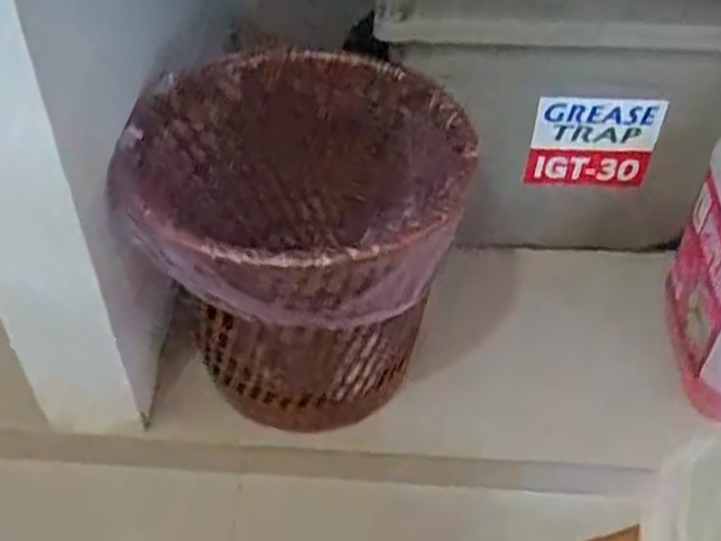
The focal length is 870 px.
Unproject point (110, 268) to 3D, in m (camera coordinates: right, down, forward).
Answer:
(-0.189, -0.001, 0.657)

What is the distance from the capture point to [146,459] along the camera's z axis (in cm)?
84.2

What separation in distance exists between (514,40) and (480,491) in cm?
40.3

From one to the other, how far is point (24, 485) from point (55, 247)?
0.345m

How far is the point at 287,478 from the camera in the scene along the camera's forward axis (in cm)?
81.3

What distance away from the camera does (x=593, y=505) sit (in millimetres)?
803

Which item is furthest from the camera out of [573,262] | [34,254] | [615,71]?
[573,262]

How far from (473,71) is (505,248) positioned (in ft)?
0.924

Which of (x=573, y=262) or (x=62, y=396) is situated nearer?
(x=62, y=396)

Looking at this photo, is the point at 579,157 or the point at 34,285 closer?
the point at 34,285

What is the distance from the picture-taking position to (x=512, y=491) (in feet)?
2.644

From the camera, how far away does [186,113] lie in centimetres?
76.2

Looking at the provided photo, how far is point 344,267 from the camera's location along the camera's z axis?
596 millimetres

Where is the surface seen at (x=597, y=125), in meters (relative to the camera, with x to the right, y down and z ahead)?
(0.217, -0.133, 0.796)

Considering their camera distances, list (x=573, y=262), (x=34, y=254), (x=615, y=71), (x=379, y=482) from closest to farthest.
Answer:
(x=34, y=254)
(x=615, y=71)
(x=379, y=482)
(x=573, y=262)

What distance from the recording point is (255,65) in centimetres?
79.4

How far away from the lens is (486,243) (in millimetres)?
980

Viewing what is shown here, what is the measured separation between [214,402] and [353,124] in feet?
0.953

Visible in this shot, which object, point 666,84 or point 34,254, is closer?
point 34,254

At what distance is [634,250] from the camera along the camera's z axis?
969 mm

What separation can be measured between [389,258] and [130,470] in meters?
0.399

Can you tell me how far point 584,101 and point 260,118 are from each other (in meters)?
0.294

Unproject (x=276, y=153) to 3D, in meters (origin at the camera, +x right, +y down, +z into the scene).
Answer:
(-0.081, -0.113, 0.837)
